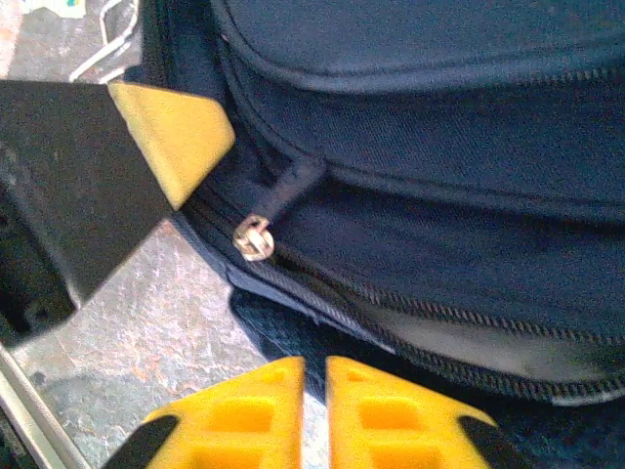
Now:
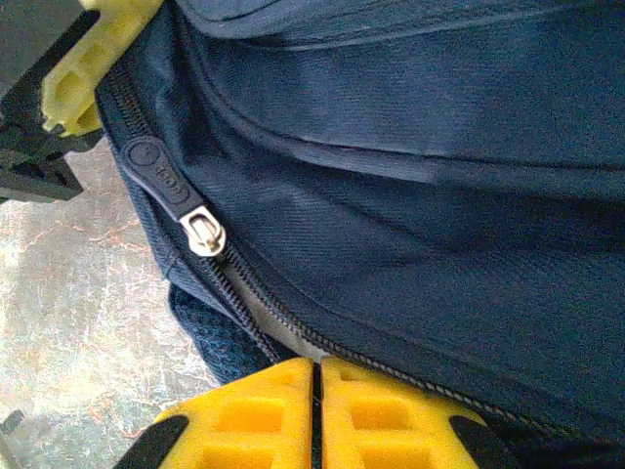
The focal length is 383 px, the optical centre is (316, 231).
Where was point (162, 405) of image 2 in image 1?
[207, 368]
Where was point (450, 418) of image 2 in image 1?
on the gripper
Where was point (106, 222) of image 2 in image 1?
hidden
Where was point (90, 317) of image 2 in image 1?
[138, 293]
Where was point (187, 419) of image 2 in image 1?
on the gripper
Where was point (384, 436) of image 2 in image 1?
on the gripper
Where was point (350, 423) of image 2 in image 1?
on the gripper
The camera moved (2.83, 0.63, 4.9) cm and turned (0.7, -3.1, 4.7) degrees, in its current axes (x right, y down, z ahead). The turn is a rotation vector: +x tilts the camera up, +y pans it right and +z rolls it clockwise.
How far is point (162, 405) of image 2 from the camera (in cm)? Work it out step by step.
Same point in image 1: (207, 368)
Lens distortion: small
Corrected for the turn = (207, 368) rotated by (-0.7, 3.1, -4.7) degrees = (240, 379)
Parallax in x = 240 - 162 = 78 px
Pixels from centre = 240 - 316 = -76 px
Depth = (focal length * move right - pixels from centre * move ahead) / parallax = (383 * 2.83 - (-76) * 4.9) / 78 = (1083.89 - (-372.4)) / 78 = 1456.29 / 78 = 18.7 cm
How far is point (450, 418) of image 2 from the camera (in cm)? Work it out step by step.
Same point in image 1: it moves with the camera, so can't triangulate
Estimated depth ~ 6.3 cm
